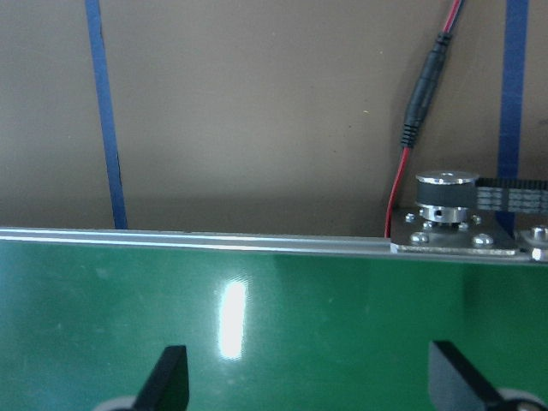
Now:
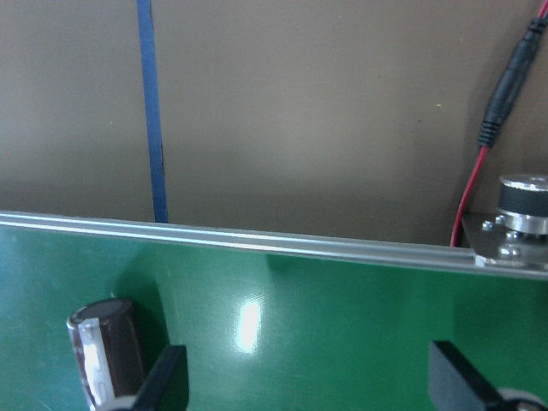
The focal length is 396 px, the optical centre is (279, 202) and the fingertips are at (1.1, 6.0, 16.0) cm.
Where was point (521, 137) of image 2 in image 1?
[439, 137]
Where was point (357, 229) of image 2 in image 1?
[302, 227]
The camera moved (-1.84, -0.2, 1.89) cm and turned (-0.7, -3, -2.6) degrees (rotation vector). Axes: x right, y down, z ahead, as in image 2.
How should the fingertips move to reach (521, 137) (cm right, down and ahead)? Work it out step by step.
Match in image 1: (439, 137)
Lens distortion: small
Without the rotation = (439, 137) rotated by (0.7, 3, 2.6) degrees = (467, 138)
Disparity in x = 467 - 521 = -54 px
Pixels from centre = 467 - 279 = 188 px
Depth = (focal length · move right - pixels from centre · move ahead) / disparity = (396 · (-1.84) - 188 · 1.89) / (-54) = (-728.64 - 355.32) / (-54) = -1083.96 / (-54) = 20.1 cm
Right of the camera = (x - centre x) · depth / focal length = (521 - 279) · 20.1 / 396 = 12.3 cm
Down from the camera = (y - centre y) · depth / focal length = (137 - 202) · 20.1 / 396 = -3.3 cm
From the fingertips = (right, down, depth) - fingertips = (12.3, -3.3, 20.1) - (1.1, 6.0, 16.0) = (11.2, -9.3, 4.1) cm
Between the fingers? no
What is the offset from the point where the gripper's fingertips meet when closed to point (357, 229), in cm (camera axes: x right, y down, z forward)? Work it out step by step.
Match in image 1: (302, 227)
Lens distortion: small
Without the rotation = (302, 227) rotated by (0.7, 3, 2.6) degrees = (322, 224)
Disparity in x = 322 - 357 = -35 px
Pixels from centre = 322 - 279 = 43 px
Depth = (focal length · move right - pixels from centre · move ahead) / disparity = (396 · (-1.84) - 43 · 1.89) / (-35) = (-728.64 - 81.27) / (-35) = -809.91 / (-35) = 23.1 cm
Right of the camera = (x - centre x) · depth / focal length = (357 - 279) · 23.1 / 396 = 4.6 cm
Down from the camera = (y - centre y) · depth / focal length = (229 - 202) · 23.1 / 396 = 1.6 cm
From the fingertips = (right, down, depth) - fingertips = (4.6, 1.6, 23.1) - (1.1, 6.0, 16.0) = (3.5, -4.4, 7.1) cm
Between the fingers? no
